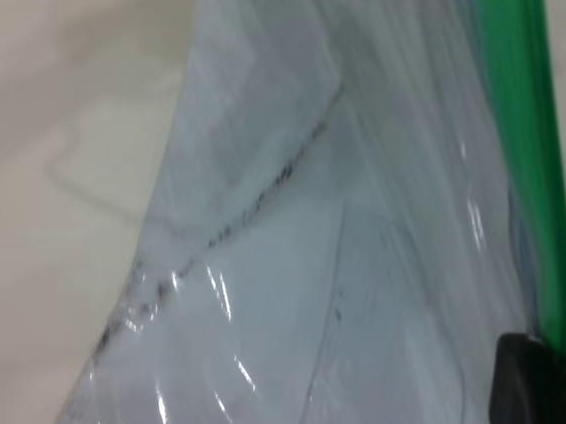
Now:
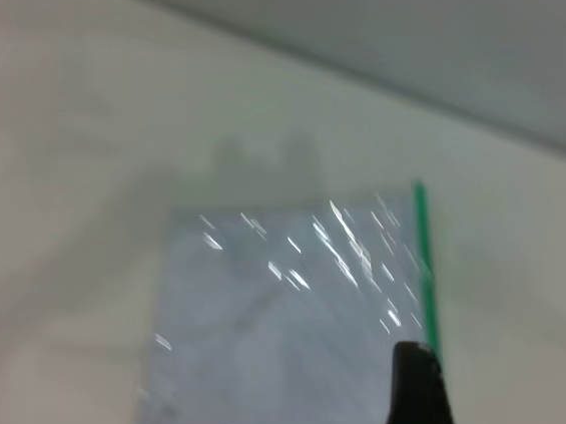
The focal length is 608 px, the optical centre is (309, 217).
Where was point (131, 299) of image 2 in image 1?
[107, 21]
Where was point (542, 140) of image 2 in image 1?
out of view
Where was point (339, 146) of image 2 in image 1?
out of view
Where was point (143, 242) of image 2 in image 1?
out of view
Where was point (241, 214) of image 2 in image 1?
out of view
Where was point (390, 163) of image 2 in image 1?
out of view
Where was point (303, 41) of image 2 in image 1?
out of view
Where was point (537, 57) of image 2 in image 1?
out of view
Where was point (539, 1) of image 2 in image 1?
out of view
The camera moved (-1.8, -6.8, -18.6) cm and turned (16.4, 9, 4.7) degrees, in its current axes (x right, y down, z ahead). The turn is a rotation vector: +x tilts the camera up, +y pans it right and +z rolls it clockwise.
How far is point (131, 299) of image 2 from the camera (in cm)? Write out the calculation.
In image 1: (107, 21)
Lens distortion: small
With the camera's turn undone = (107, 21) rotated by (-16.4, -9, -4.7) degrees = (-3, 216)
Parallax in x = -3 − 131 = -134 px
Pixels from centre = -3 − 309 = -312 px
Depth = (focal length × move right − pixels from centre × move ahead) / parallax = (608 × (-1.8) − (-312) × (-18.6)) / (-134) = (-1094.4 − 5803.2) / (-134) = -6897.6 / (-134) = 51.5 cm
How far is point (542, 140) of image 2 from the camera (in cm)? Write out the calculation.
In image 1: out of view, so can't triangulate
Depth by eye ≈ 53.5 cm
